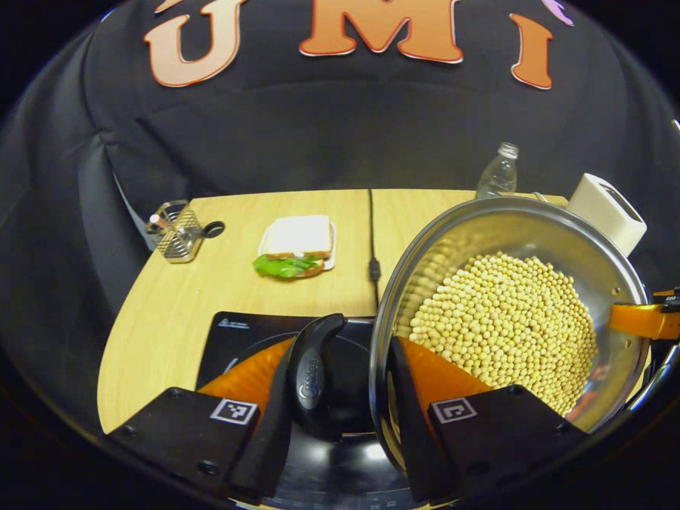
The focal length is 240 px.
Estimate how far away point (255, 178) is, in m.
0.59
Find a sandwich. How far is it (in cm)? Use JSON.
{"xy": [296, 245], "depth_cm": 37.5}
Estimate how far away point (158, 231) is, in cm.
33.3
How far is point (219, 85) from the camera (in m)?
0.39
